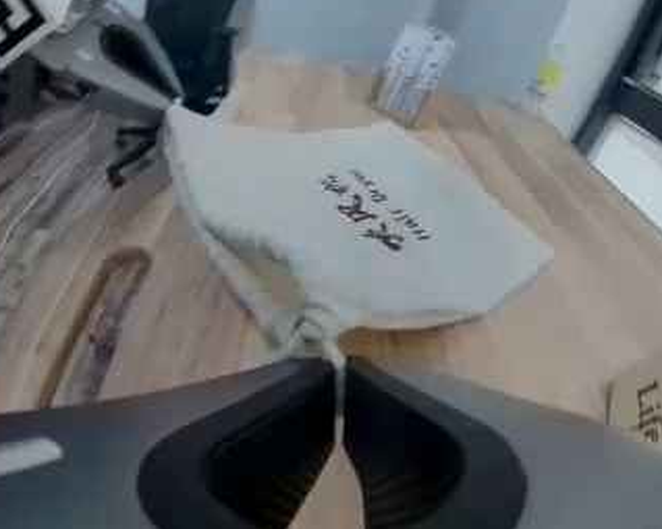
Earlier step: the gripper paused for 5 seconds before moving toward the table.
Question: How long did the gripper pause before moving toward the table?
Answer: It paused for 5 seconds.

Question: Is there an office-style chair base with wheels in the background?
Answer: Yes, a dark wheeled chair base is in the background.

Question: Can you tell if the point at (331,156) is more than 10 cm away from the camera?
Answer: Yes.

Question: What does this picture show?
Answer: A pale drawstring bag with dark printed writing lies on a wooden table, with gripper fingers near its cord and a dark chair in the background.

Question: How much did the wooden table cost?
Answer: Can't tell from the photo.

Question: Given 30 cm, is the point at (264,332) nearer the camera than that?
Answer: Yes.

